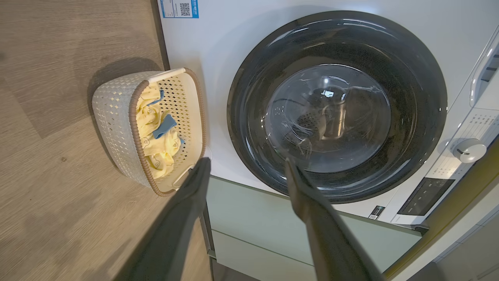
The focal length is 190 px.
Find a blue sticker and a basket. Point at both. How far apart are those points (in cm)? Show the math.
Blue sticker: at (174, 11), depth ≈ 47.6 cm
Basket: at (117, 95), depth ≈ 36.0 cm
Gap in the image plane ≈ 24.8 cm
Depth gap = 47.6 - 36.0 = 11.6 cm
Straight-line distance = √(gap in the image plane² + depth gap²) = √(24.8² + 11.6²) = 27.4 cm
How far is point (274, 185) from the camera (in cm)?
59.6
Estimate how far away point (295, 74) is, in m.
0.46
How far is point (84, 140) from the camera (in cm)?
40.2
